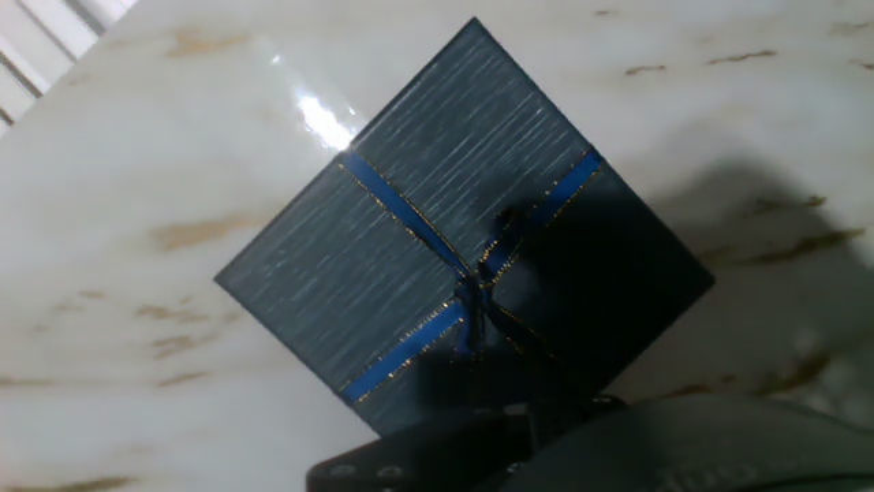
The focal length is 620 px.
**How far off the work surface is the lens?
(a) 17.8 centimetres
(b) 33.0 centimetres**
(b)

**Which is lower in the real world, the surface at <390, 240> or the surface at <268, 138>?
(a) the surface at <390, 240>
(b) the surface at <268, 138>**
(b)

